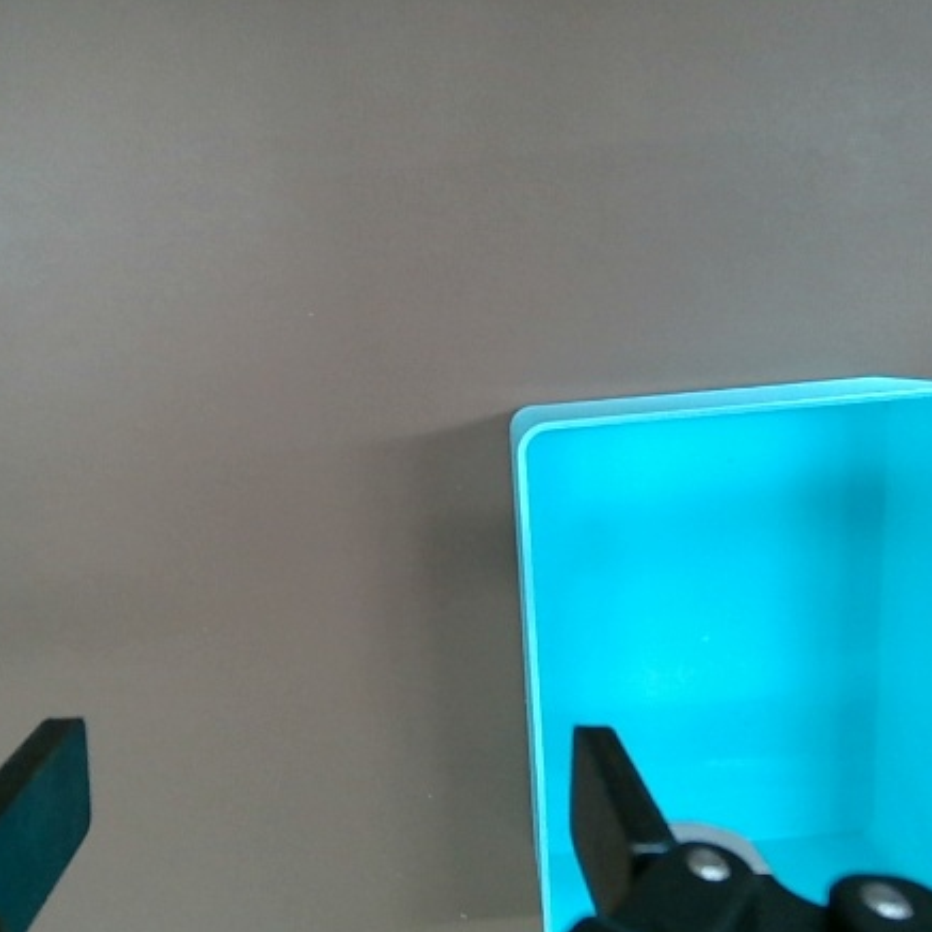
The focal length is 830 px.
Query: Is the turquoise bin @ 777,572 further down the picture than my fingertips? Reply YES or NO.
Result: NO
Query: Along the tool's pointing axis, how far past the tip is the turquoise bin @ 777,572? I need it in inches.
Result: About 13 inches
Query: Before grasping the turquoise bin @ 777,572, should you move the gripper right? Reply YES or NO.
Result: YES
